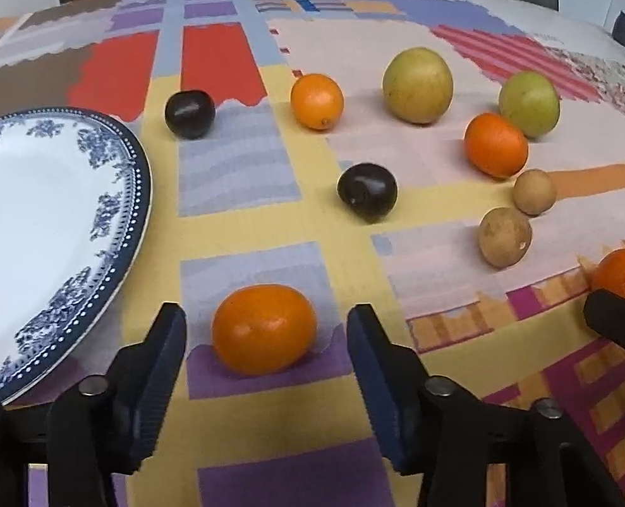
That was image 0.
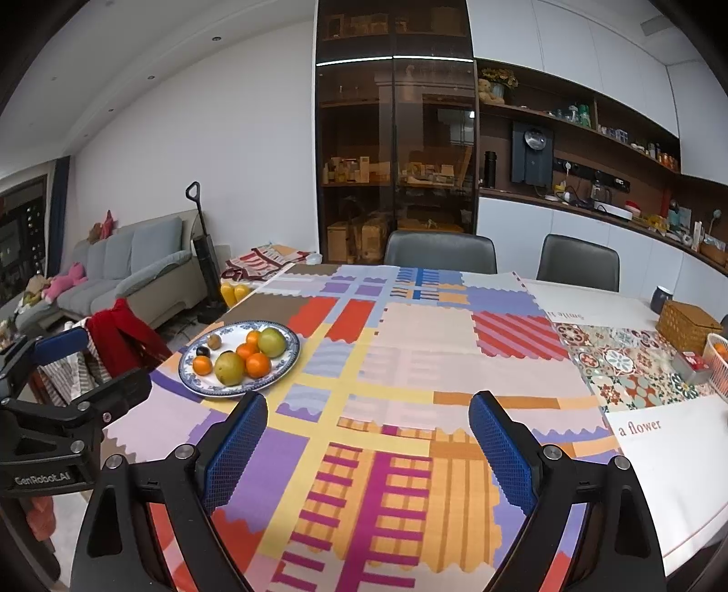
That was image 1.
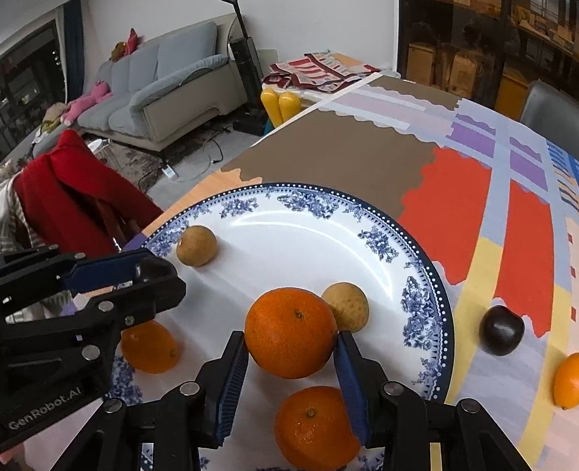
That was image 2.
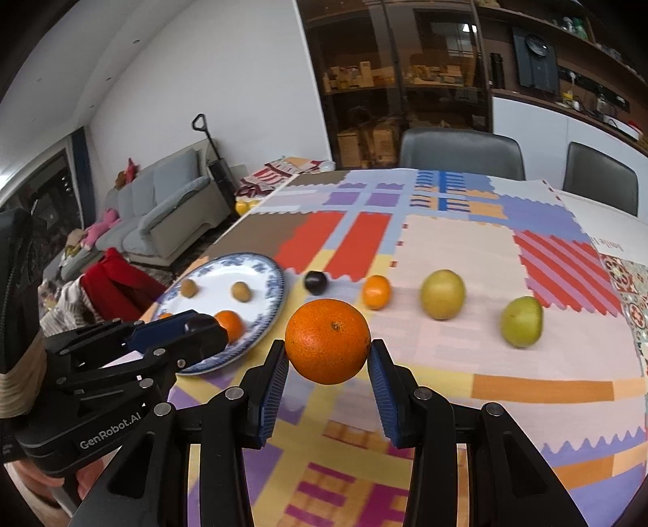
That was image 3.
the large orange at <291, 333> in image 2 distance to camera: 10.2 cm.
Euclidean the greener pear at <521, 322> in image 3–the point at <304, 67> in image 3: 172.9 cm.
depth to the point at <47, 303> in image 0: 12.9 cm.
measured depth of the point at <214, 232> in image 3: 216.4 cm.
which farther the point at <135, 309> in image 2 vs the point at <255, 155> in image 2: The point at <255, 155> in image 2.
